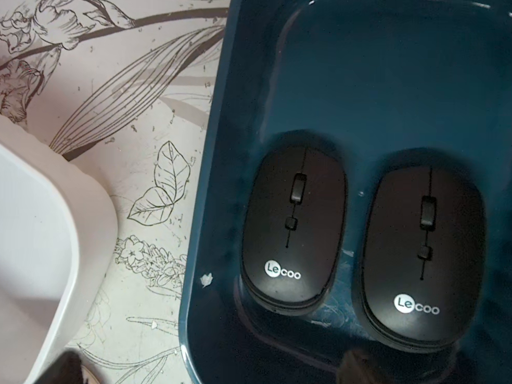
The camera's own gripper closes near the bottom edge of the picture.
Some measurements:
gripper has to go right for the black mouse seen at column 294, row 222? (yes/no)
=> Yes.
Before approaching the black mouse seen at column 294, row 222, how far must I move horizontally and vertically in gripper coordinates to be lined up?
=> Right: 4.7 cm; down: 2.7 cm.
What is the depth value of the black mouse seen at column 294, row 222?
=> 20.4 cm.
